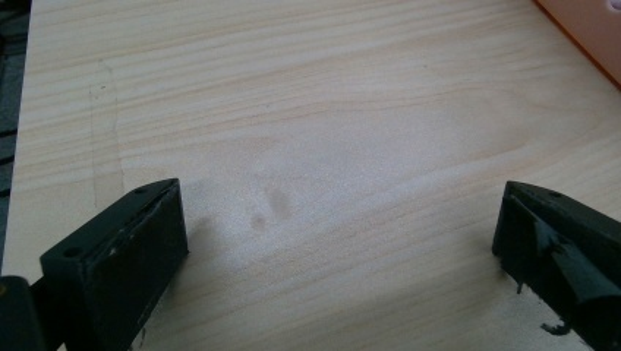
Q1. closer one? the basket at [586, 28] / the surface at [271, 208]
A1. Looks like the surface at [271, 208].

